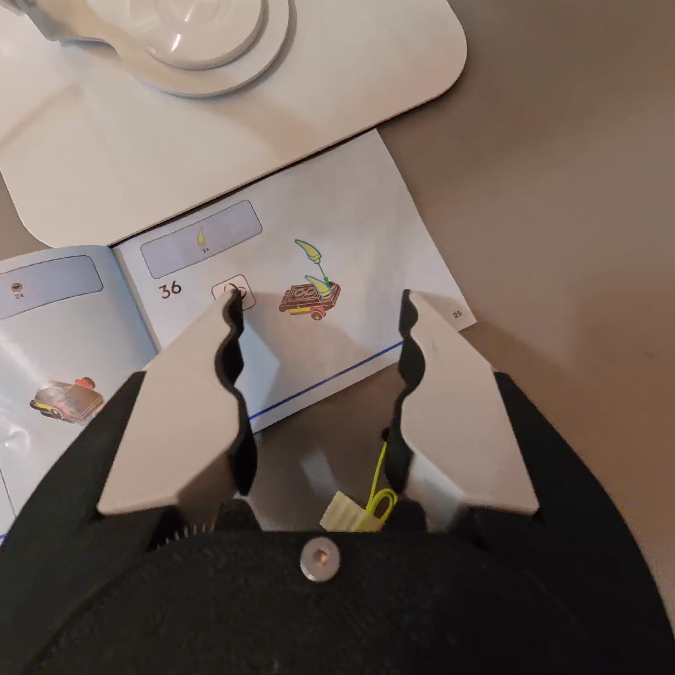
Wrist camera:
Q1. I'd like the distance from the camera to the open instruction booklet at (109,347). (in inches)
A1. 5.2

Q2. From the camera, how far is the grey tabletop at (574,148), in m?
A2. 0.164

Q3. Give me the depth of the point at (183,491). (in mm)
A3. 62

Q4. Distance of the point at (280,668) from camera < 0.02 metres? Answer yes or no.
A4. No

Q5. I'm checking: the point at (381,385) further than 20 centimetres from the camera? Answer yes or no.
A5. No

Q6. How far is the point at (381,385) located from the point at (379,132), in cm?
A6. 12.1

